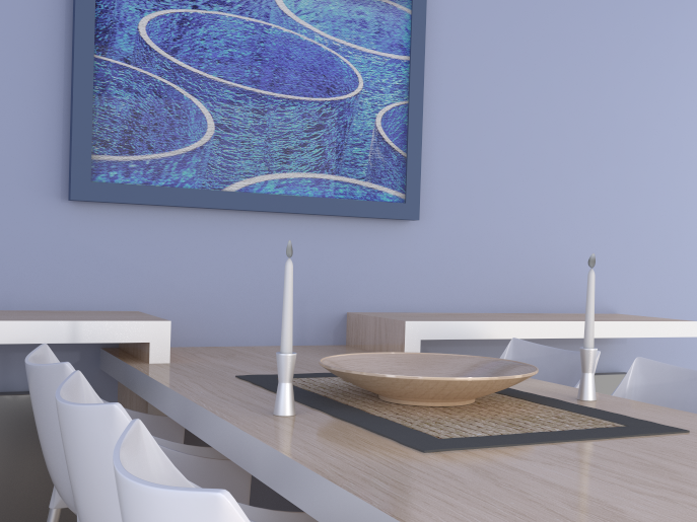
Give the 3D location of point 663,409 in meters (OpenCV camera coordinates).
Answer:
(0.70, 0.33, 1.98)

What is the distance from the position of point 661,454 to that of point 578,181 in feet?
7.96

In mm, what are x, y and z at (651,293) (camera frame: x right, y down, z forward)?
(1353, 144, 3961)

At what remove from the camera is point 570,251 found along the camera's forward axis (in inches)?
148

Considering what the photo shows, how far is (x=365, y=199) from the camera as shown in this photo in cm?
329

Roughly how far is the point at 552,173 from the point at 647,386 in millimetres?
1495

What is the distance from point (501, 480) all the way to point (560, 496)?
10 centimetres

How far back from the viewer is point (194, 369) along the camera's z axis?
248 cm

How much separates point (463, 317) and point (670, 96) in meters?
1.59

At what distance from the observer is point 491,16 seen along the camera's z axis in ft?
11.8

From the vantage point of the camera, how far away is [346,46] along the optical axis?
3254 millimetres

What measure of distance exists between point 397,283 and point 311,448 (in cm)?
199

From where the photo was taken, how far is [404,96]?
3.35 meters

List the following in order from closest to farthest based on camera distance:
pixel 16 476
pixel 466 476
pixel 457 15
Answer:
pixel 466 476 < pixel 16 476 < pixel 457 15

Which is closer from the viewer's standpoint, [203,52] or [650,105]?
[203,52]

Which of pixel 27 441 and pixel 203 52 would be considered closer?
pixel 27 441

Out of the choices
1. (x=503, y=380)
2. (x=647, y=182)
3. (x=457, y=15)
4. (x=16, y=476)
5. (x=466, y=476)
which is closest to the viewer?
(x=466, y=476)

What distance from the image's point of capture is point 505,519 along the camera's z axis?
1081 mm

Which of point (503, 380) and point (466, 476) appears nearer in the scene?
point (466, 476)

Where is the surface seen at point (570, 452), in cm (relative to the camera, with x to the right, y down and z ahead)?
(37, 32, 149)

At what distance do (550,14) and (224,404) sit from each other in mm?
2500

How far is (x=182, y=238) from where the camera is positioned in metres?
3.08

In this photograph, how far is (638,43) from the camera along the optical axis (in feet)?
12.8
